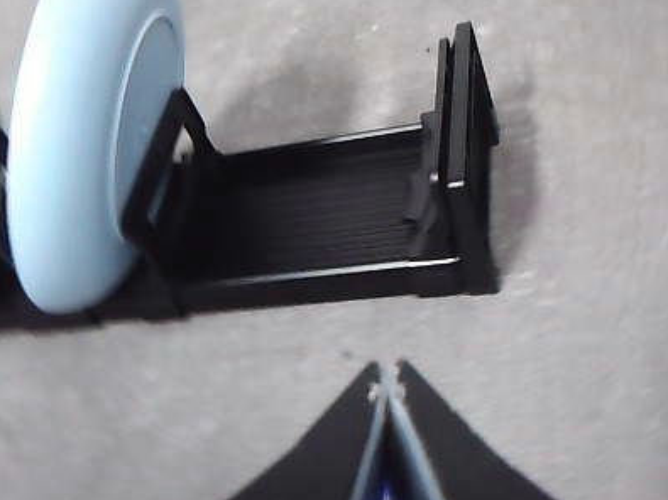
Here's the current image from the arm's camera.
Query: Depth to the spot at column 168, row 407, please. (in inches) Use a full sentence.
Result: From the viewpoint of this photo, the spot at column 168, row 407 is 15.7 inches away.
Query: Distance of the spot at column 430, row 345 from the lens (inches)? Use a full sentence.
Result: The spot at column 430, row 345 is at a depth of 14.5 inches.
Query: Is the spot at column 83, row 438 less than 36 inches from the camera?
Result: Yes
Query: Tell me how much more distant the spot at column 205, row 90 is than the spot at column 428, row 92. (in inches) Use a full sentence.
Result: The spot at column 205, row 90 is more remote from the camera than the spot at column 428, row 92 by 3.6 inches.
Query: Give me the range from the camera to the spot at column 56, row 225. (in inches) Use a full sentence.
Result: Seen from the camera, the spot at column 56, row 225 lies at a depth of 13.1 inches.
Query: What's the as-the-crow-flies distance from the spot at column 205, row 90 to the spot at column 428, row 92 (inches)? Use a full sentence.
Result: The distance from the spot at column 205, row 90 to the spot at column 428, row 92 is 7.2 inches.
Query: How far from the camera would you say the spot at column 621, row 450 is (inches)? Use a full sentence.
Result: From the look of it, the spot at column 621, row 450 is 12.0 inches from the camera.
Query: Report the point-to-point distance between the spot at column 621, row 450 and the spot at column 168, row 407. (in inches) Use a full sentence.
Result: In the real scene, the spot at column 621, row 450 and the spot at column 168, row 407 are separated by 8.7 inches, point to point.
